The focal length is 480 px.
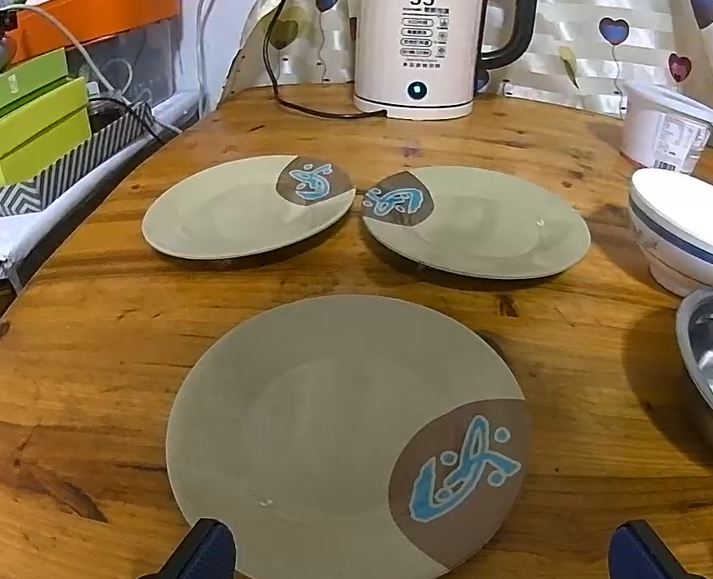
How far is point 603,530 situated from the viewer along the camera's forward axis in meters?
0.15

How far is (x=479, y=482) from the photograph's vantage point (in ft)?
0.54

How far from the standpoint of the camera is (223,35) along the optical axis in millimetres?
686

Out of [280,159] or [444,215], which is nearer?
[444,215]

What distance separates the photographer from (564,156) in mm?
460

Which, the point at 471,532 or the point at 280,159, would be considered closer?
the point at 471,532

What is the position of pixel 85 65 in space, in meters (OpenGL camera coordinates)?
(-0.358, 0.311, -0.511)

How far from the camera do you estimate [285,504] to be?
166 mm

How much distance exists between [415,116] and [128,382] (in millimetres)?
426

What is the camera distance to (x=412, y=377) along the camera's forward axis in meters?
0.21

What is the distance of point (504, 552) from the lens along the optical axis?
0.492ft

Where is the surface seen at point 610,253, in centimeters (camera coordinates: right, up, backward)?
(17.8, 3.2, -30.9)

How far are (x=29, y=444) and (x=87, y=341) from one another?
0.239 ft

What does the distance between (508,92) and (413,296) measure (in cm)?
51.9

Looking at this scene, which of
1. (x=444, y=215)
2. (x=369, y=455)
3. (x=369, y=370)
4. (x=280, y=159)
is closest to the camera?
(x=369, y=455)

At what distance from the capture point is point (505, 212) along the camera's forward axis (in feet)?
1.08

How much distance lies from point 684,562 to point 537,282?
182 mm

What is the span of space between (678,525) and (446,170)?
0.29 meters

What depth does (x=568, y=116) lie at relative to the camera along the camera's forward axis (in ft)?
1.96

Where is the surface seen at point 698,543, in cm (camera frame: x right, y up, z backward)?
(14.1, -9.9, -14.1)

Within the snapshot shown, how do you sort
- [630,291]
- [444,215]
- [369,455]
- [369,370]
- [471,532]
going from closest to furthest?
[471,532], [369,455], [369,370], [630,291], [444,215]

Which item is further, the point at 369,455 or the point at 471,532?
the point at 369,455

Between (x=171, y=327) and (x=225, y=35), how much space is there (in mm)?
625
